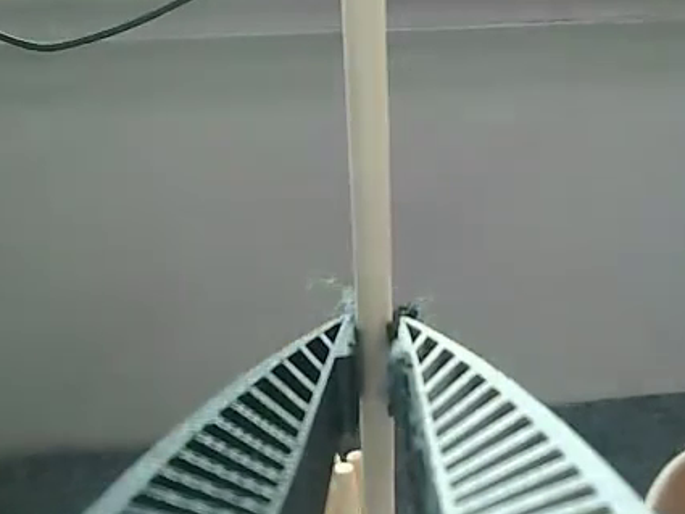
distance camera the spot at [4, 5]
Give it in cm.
27.5 centimetres
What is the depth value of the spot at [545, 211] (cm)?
38.0 centimetres
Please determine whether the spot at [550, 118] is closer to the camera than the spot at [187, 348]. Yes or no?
yes
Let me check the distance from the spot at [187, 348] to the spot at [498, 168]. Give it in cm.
19.6 centimetres
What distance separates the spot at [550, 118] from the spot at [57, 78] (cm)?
23.0 centimetres
